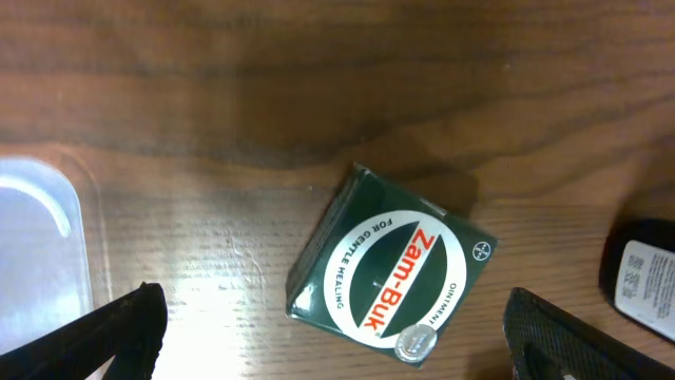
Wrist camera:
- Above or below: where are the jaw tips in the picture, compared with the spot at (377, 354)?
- The jaw tips appear above the spot at (377, 354) in the picture.
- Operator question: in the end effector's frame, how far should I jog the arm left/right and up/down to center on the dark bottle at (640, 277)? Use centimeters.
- Shift 13.8 cm right and 2.9 cm down.
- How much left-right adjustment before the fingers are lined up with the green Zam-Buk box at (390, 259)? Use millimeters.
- Best guess: 21 mm right.
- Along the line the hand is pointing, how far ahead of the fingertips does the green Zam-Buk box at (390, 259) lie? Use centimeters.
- Close to 3.2 cm.
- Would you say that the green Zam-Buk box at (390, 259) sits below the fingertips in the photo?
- No.
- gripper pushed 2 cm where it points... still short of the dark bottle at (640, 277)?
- yes
